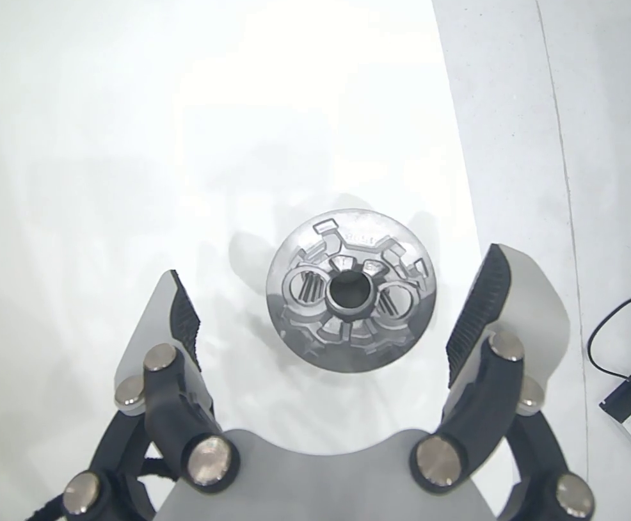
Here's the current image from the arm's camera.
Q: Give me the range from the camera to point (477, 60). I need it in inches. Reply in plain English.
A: The depth is 26 inches.
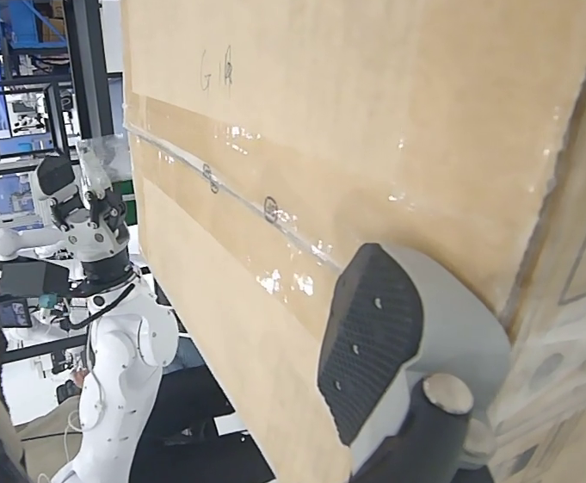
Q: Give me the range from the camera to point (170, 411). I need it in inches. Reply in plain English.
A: The depth is 39 inches.
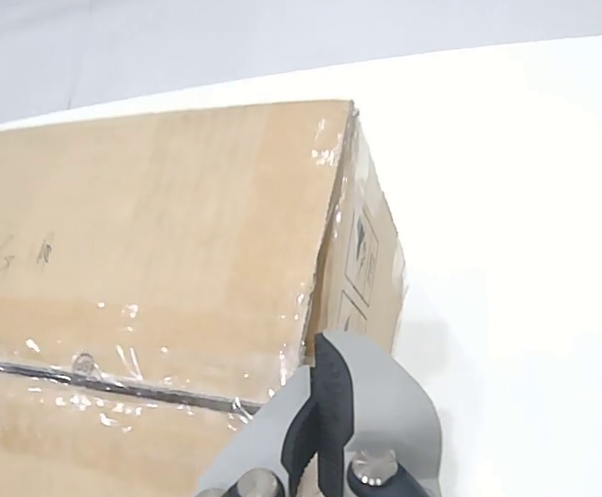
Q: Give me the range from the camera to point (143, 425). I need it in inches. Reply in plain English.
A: The depth is 6 inches.
